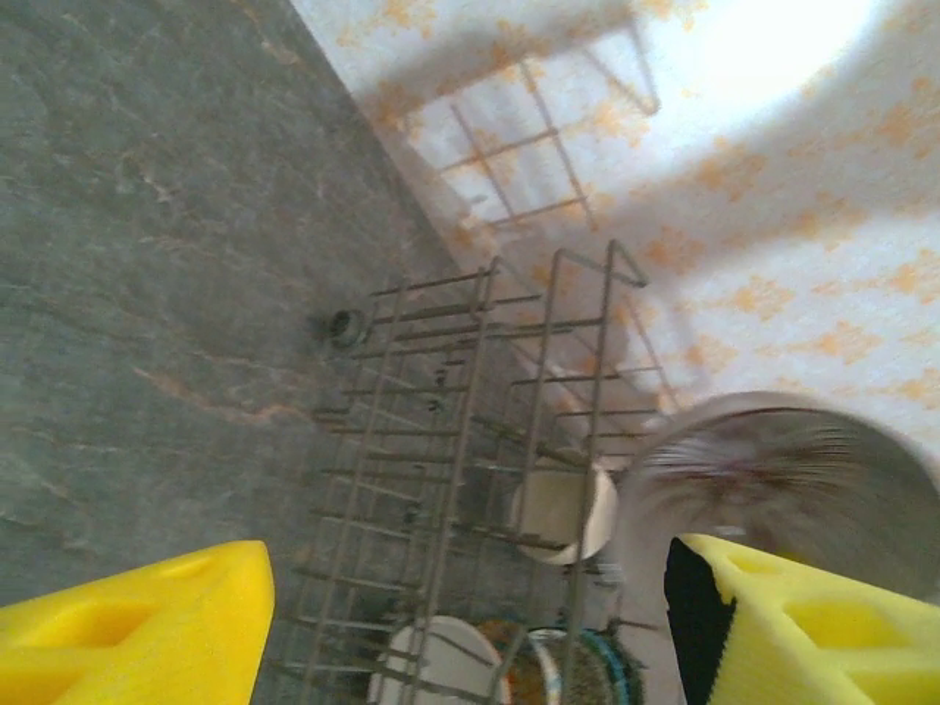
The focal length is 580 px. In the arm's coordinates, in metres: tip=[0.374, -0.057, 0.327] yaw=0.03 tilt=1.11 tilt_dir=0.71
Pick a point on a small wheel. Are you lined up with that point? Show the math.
Small wheel: pixel (347, 326)
Where the gripper would land if it went straight down: left of the image
Error right in the image ≈ 0.236 m
Error up in the image ≈ 0.109 m
Image right, in the arm's axes = (cos(yaw), sin(yaw)) = (cos(0.03), sin(0.03)) = (1.000, 0.030)
Image up, in the arm's axes = (-sin(yaw), cos(yaw)) = (-0.030, 1.000)
Move = error right · image right + error up · image up = 0.236 · (1.000, 0.030) + 0.109 · (-0.030, 1.000) = (0.233, 0.116) m
Target = tip + move = (0.374, -0.057) + (0.233, 0.116) = (0.607, 0.059) m
Distance to move = √(0.233² + 0.116²) = 0.260 m
Lined up (within 0.02 m)? 0.260 ≥ 0.02, so no
